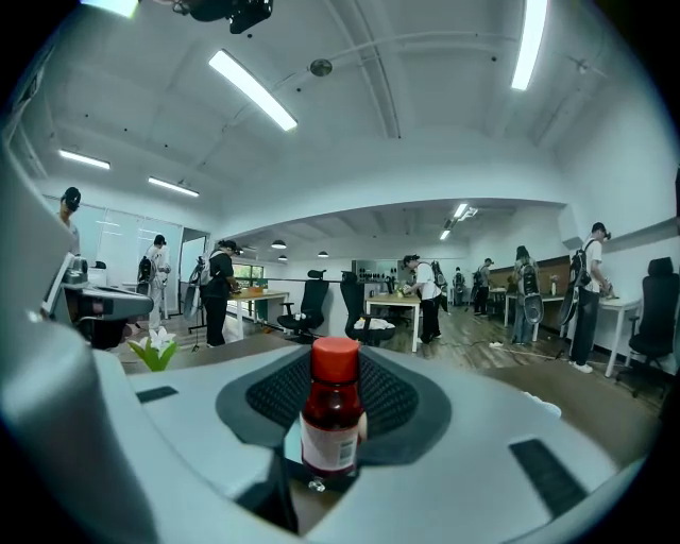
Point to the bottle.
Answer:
(332, 419)

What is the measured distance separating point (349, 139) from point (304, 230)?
3.534m

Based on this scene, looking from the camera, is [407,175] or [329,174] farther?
[329,174]

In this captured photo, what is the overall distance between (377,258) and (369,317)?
394.1 centimetres

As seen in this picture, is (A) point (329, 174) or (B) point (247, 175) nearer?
(A) point (329, 174)

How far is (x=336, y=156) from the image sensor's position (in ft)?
8.441

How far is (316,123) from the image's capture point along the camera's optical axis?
2095mm

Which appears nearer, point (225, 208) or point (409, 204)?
point (409, 204)

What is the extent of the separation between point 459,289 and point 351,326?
5049 millimetres

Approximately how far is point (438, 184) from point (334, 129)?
75.40 inches

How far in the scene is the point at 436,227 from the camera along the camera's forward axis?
483.5 centimetres

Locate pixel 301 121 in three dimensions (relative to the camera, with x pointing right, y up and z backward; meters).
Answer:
(-0.603, 2.399, -2.034)

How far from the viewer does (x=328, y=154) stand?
263.5 cm

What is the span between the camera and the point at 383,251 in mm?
5263

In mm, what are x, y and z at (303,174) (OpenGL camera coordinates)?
(-690, 1857, -2869)

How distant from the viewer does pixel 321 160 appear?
8.857ft

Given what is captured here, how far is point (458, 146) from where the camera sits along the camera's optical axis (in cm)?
171.9

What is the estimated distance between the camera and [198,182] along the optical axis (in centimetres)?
322.2
